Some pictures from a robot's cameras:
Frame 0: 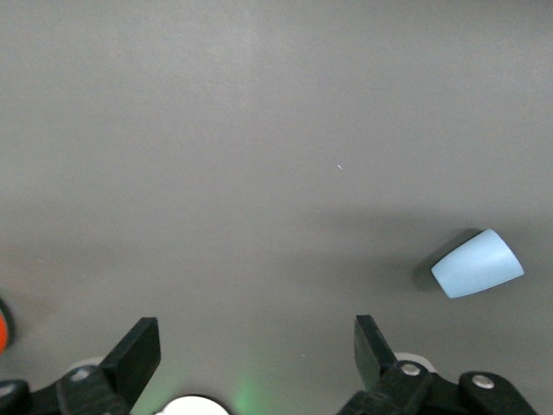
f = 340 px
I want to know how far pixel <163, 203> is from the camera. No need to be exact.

Roughly 55 centimetres.

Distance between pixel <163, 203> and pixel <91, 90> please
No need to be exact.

Roughly 20 centimetres.

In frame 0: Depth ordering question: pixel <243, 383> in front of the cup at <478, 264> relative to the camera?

No.

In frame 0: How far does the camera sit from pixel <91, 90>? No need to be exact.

Roughly 51 centimetres.

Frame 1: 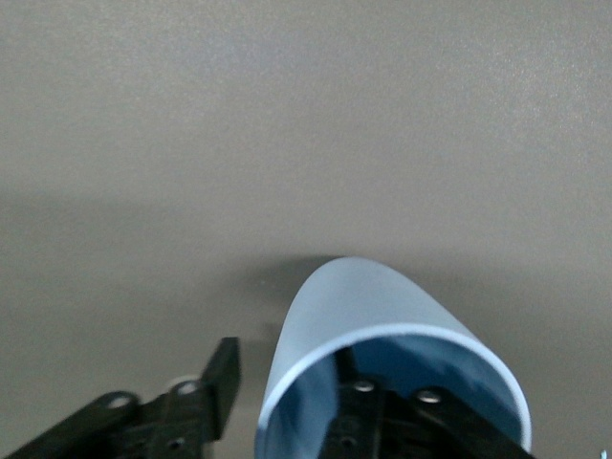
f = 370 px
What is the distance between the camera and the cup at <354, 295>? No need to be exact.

Roughly 14 centimetres.

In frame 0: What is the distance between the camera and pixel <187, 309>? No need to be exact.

Roughly 60 centimetres.

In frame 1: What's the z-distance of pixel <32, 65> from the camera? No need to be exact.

Roughly 17 centimetres.

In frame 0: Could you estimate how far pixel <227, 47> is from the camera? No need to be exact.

Roughly 48 centimetres.

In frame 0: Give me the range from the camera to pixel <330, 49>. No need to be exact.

Roughly 47 centimetres.

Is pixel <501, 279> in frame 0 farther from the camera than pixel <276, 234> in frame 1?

Yes.

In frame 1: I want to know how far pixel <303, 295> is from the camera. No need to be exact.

Roughly 18 centimetres.

